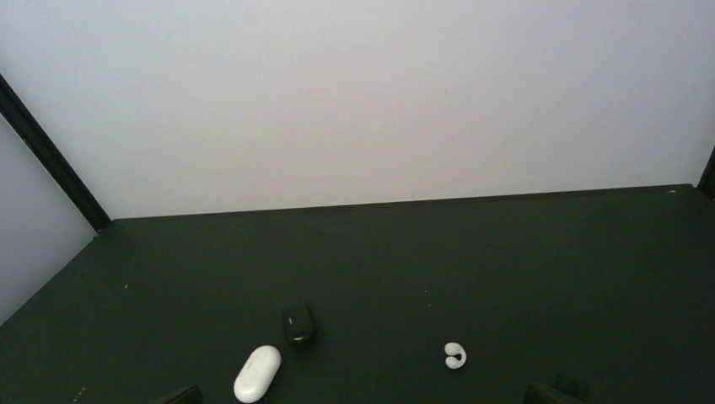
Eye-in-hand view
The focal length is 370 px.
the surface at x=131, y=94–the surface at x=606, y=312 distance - 794 mm.
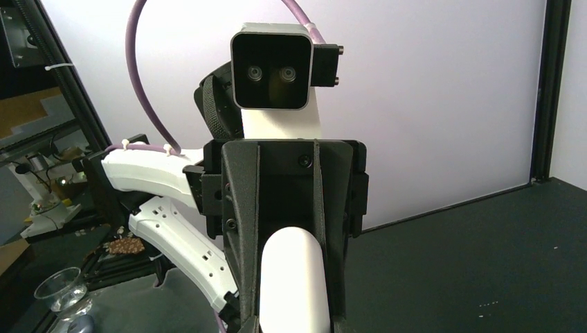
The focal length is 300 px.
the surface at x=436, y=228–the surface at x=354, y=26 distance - 476 mm.
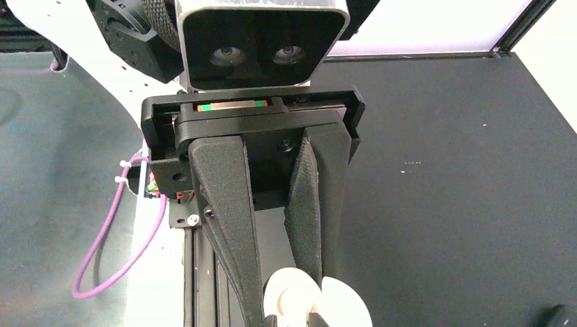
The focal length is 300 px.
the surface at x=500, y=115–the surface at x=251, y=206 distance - 677 mm.
